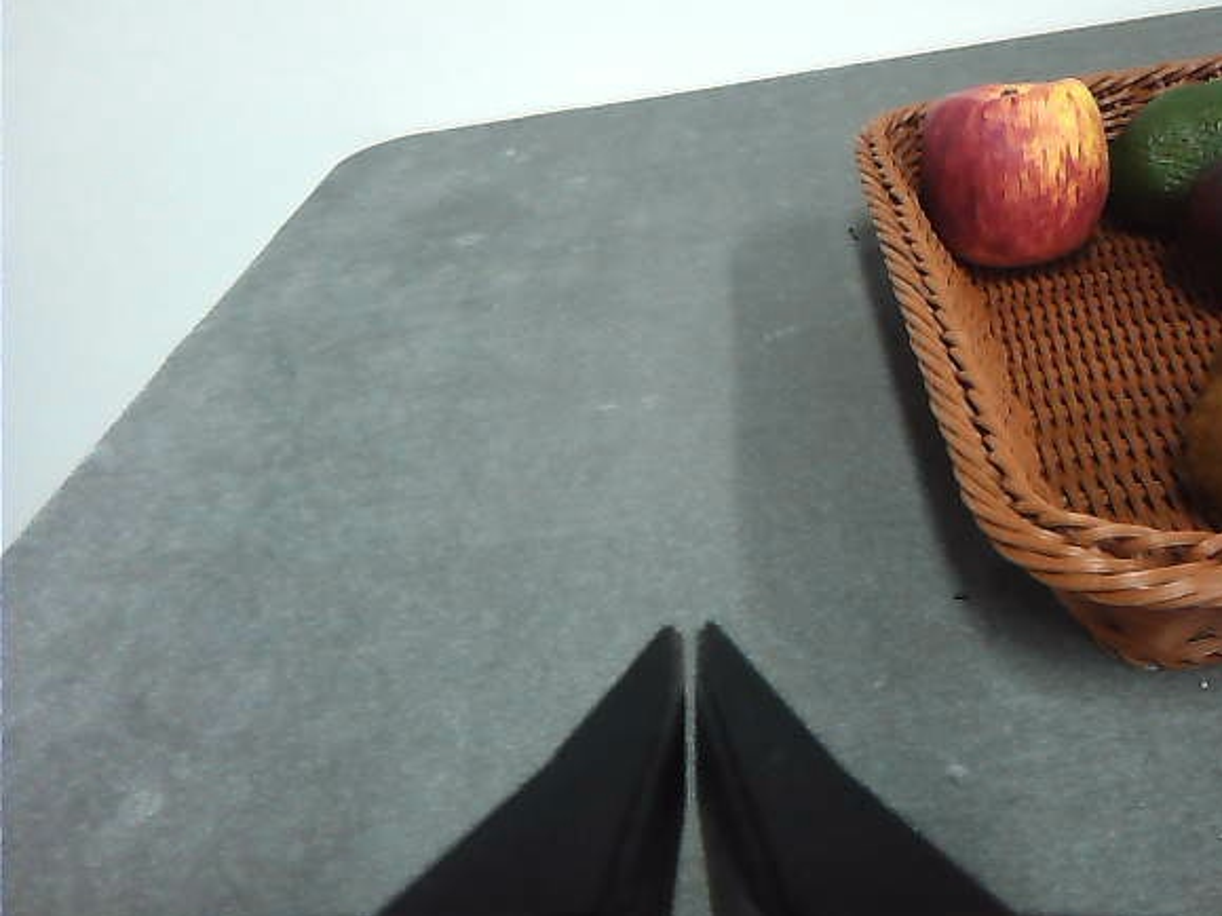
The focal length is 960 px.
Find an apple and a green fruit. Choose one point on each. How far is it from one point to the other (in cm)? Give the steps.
Apple: at (1016, 153), depth ≈ 35.2 cm
Green fruit: at (1193, 125), depth ≈ 36.5 cm
Gap in the image plane ≈ 7.3 cm
Depth gap = 36.5 - 35.2 = 1.3 cm
Distance = √(gap in the image plane² + depth gap²) = √(7.3² + 1.3²) = 7.4 cm
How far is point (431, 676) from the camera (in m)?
0.278
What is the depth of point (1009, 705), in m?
0.240
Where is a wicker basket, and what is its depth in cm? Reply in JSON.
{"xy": [1062, 368], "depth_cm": 33.2}
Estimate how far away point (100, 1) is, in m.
0.671
